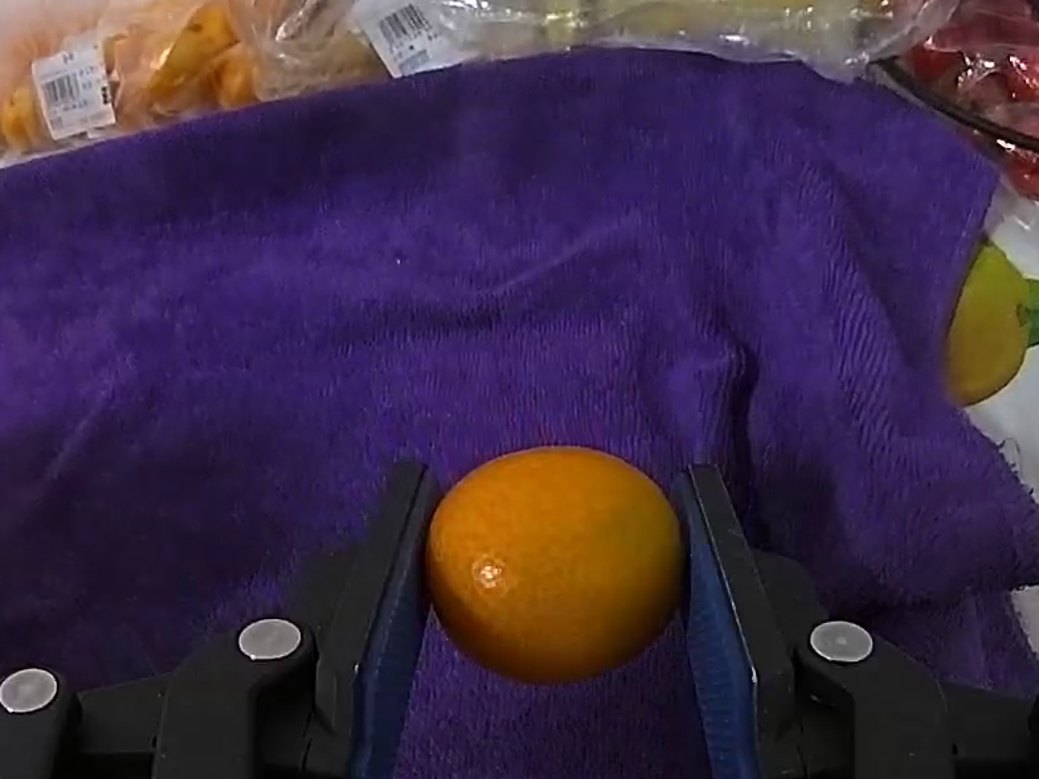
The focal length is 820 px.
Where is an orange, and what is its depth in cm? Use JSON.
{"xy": [551, 558], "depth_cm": 9.4}
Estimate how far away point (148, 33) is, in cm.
28.1
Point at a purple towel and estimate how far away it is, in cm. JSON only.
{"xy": [154, 368], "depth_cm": 20.6}
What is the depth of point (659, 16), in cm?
20.9
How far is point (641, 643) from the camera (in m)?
0.10
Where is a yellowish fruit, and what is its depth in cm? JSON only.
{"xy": [985, 343], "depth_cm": 17.3}
